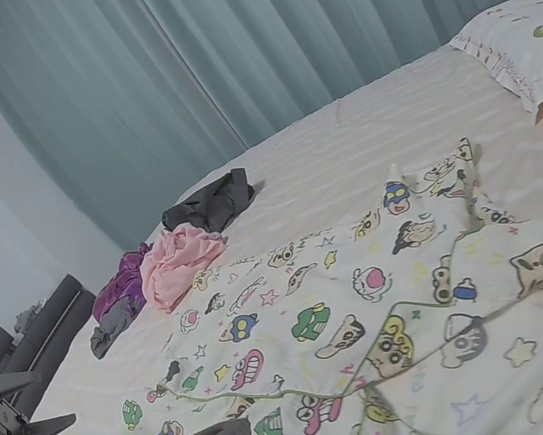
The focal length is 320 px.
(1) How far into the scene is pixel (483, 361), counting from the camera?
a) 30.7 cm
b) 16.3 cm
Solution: b)
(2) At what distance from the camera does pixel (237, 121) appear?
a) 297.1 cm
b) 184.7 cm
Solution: b)
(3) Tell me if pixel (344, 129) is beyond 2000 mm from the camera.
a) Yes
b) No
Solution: b)
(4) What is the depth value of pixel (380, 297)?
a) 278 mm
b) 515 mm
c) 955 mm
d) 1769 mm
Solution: a)
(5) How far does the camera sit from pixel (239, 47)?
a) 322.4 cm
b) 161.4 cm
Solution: b)
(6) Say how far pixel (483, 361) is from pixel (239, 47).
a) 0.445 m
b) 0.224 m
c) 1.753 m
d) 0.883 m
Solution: c)
